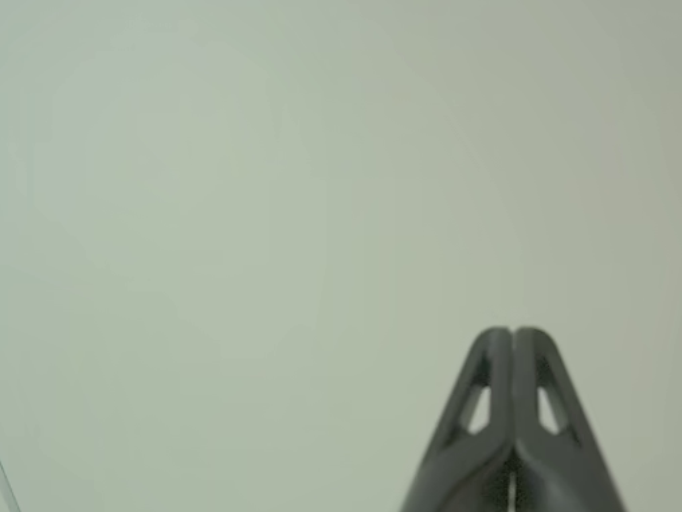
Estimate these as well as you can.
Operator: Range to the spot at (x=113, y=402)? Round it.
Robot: About 96 centimetres
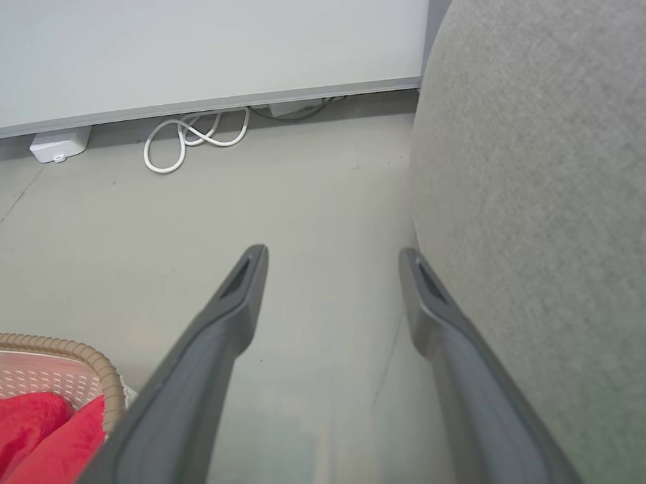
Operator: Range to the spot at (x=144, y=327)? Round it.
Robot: About 41 centimetres
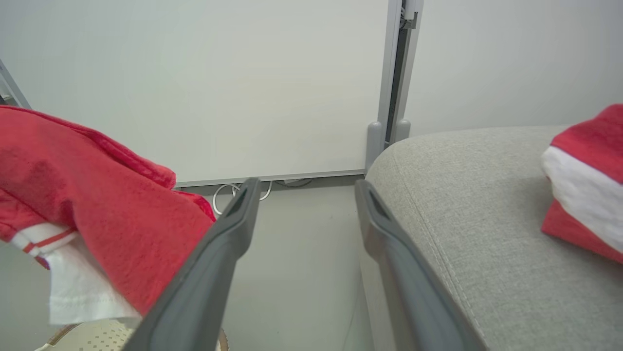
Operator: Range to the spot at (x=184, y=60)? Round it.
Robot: About 57 centimetres
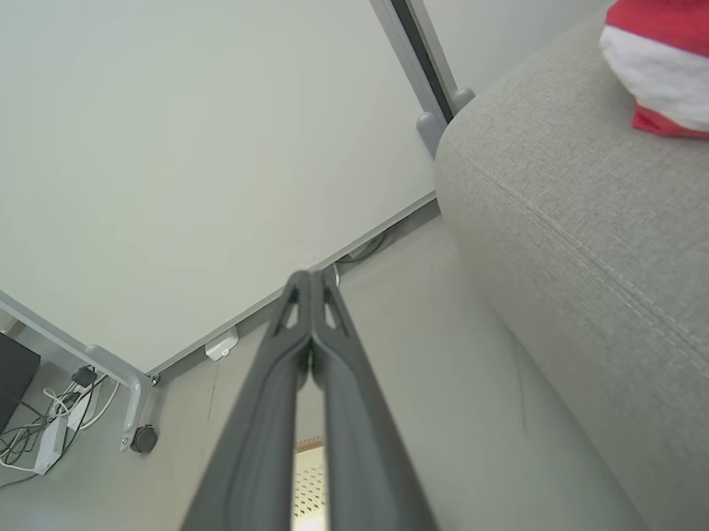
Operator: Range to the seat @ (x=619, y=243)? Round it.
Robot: About 22 centimetres
